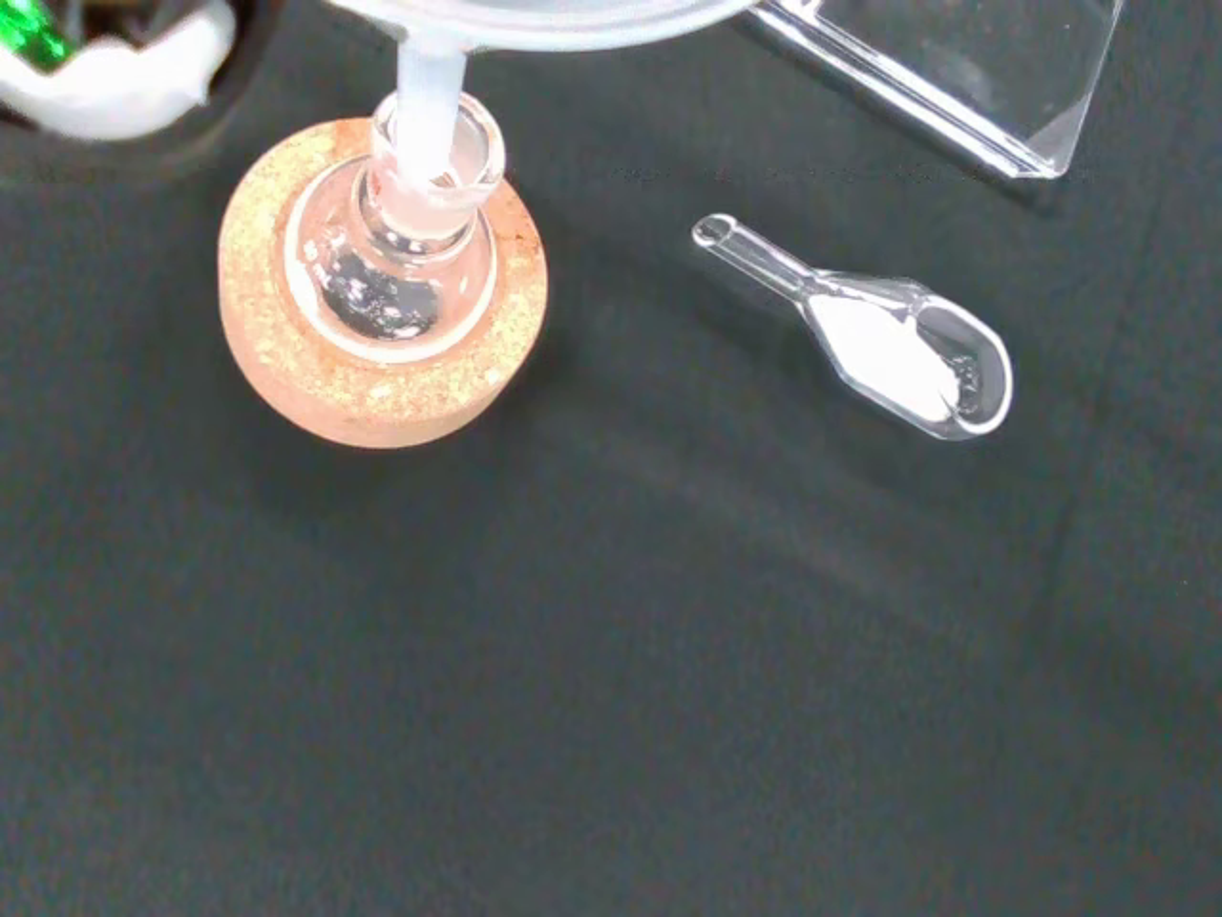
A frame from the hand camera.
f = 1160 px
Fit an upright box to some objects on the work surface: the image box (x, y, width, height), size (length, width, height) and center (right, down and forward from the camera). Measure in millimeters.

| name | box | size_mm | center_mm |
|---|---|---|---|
| clear weighing scoop | [693, 214, 321, 227] | [105, 32, 22] | [72, -41, 346] |

